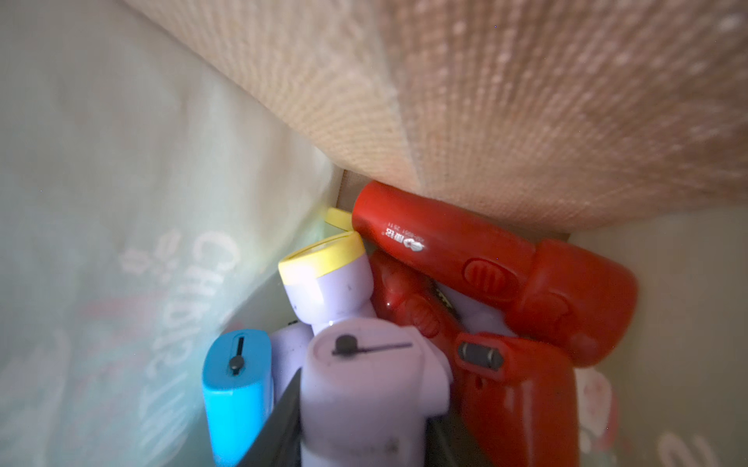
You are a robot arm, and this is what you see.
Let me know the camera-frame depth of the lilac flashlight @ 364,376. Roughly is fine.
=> About 7 centimeters
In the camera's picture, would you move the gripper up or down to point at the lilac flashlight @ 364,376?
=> Up
